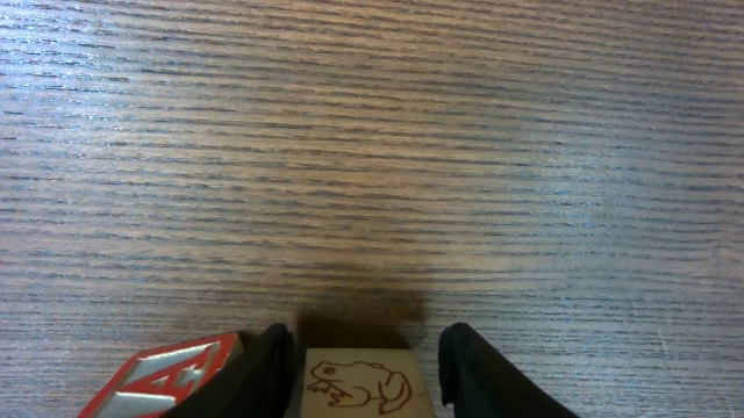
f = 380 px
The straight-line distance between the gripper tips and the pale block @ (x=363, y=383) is 10 millimeters.
